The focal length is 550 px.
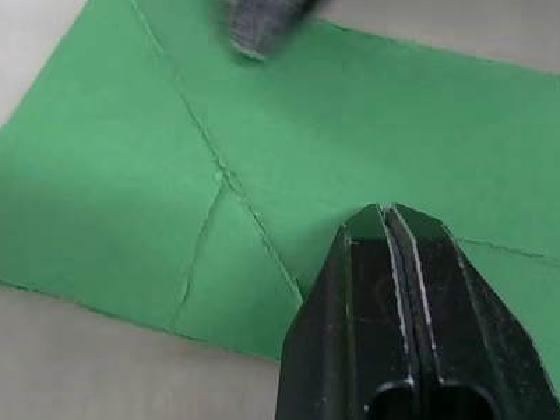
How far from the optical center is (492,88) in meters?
0.113

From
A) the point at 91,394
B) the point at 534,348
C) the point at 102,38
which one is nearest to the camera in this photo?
the point at 534,348

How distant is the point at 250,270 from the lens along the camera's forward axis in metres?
0.098

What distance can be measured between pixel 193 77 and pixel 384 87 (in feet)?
0.128

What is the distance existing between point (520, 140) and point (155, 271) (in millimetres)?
75

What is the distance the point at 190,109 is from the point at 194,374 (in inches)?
1.95

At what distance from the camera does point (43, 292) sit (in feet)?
0.316

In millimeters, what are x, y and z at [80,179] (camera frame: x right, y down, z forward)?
(-36, -6, 103)

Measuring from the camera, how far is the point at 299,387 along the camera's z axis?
62 millimetres

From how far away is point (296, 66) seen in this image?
114 millimetres

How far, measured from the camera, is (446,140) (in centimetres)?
10.8

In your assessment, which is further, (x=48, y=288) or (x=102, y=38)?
(x=102, y=38)

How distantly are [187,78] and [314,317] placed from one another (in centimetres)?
6.3

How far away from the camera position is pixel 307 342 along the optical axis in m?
0.066

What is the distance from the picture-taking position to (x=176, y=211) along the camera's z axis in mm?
101

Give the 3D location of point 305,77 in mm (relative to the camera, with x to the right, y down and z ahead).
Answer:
(5, -27, 113)

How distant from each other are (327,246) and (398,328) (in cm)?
3.7

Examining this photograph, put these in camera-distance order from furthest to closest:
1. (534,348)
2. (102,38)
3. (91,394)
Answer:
(102,38)
(91,394)
(534,348)

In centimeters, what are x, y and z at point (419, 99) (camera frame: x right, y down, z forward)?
(2.9, -2.3, 11.1)

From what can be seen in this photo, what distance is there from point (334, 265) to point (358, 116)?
4.5cm

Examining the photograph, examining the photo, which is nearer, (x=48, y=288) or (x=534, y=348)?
(x=534, y=348)

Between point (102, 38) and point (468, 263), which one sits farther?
point (102, 38)

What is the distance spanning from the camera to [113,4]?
0.396 feet
